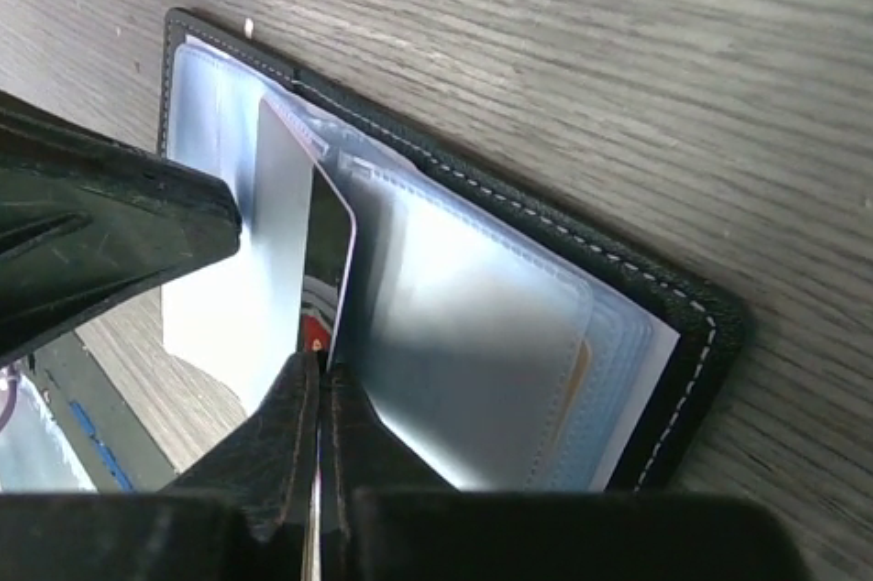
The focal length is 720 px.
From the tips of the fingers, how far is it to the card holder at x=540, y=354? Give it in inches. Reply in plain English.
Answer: Something like 2.0in.
